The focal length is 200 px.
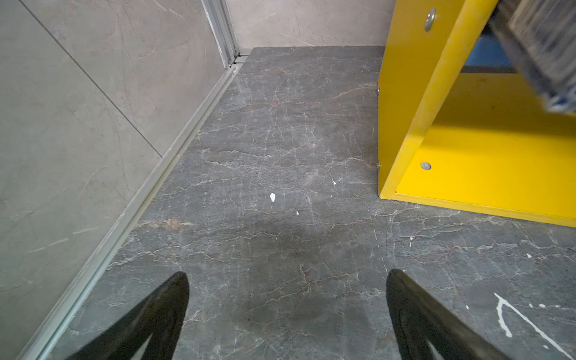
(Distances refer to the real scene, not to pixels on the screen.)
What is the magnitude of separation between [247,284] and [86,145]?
0.255m

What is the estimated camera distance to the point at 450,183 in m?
0.195

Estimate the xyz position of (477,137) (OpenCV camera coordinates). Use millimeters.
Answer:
(205, -34, 219)

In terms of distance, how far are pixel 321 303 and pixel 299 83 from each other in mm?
300

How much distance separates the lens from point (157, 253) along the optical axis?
209mm

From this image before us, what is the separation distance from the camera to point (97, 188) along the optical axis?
265mm

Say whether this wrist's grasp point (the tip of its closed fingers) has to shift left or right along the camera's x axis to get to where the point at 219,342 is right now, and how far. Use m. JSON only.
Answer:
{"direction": "left", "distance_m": 0.054}

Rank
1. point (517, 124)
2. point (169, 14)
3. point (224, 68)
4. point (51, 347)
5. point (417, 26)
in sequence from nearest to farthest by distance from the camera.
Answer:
point (417, 26) → point (51, 347) → point (517, 124) → point (169, 14) → point (224, 68)

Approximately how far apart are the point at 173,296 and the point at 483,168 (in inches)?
10.68

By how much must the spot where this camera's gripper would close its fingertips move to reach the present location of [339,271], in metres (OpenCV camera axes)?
(0.046, 0.031, 0.083)

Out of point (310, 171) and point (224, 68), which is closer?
point (310, 171)

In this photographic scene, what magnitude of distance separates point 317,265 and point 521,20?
0.587 ft

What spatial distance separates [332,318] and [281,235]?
3.06 inches

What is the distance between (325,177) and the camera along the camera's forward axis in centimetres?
23.3

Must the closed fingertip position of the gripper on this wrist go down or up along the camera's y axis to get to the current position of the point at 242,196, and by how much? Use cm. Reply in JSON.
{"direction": "up", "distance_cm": 2.3}

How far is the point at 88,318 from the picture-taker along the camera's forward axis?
0.184 m

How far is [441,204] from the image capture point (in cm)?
19.2

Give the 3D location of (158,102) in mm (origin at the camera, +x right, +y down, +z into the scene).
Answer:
(-215, -106, 335)

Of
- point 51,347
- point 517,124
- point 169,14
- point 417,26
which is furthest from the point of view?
point 169,14

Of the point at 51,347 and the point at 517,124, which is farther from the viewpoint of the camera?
the point at 517,124

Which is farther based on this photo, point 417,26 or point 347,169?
point 347,169

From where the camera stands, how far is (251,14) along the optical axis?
0.421 metres

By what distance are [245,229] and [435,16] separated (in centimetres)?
21.2

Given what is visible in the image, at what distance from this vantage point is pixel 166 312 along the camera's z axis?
3.17 inches

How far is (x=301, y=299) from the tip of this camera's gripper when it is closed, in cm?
9.1

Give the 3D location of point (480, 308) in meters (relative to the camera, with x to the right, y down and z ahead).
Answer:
(0.144, 0.096, 0.151)

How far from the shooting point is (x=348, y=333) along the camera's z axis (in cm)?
15.3
